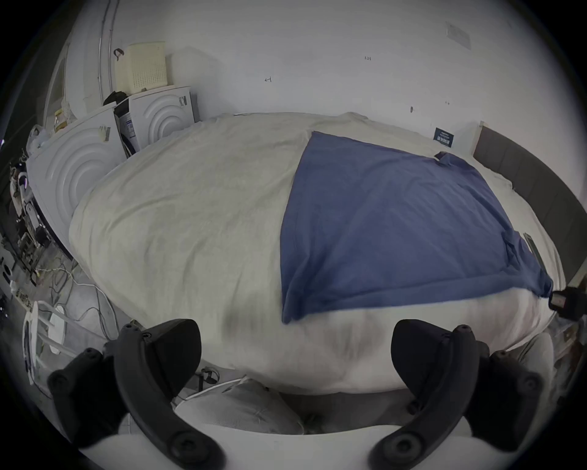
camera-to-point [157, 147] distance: 0.51 m
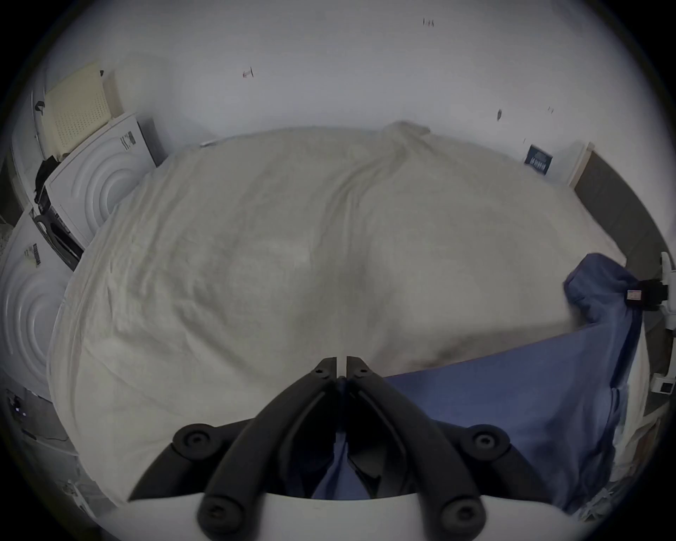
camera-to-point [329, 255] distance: 0.24 m
